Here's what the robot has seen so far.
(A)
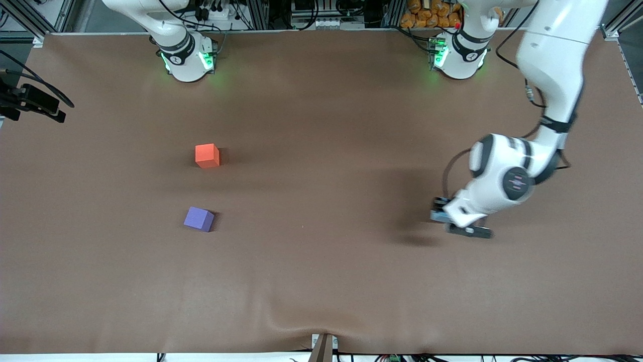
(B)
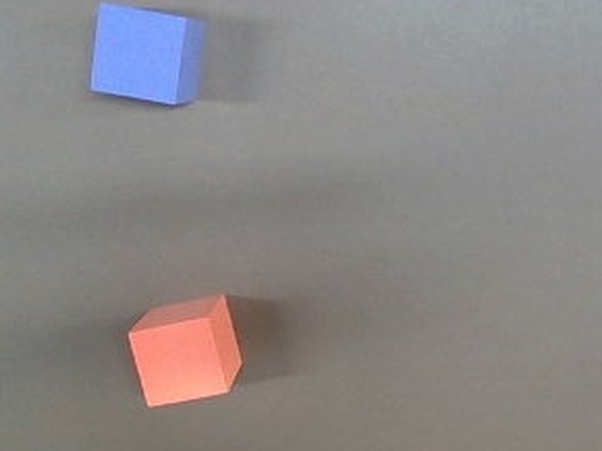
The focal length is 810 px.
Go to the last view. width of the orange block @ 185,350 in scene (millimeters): 79
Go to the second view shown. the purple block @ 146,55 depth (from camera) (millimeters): 554
